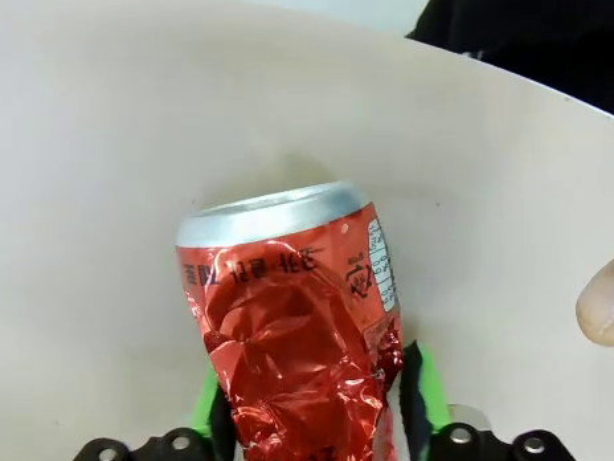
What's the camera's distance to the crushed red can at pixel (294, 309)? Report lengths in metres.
The depth is 0.107 metres.
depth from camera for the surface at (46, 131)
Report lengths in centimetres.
About 14.1 centimetres.
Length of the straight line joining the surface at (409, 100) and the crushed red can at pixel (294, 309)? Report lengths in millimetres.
approx 78 millimetres
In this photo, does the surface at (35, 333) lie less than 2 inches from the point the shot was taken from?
No.
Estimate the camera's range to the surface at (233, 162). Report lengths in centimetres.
Somewhere near 14.5 centimetres.
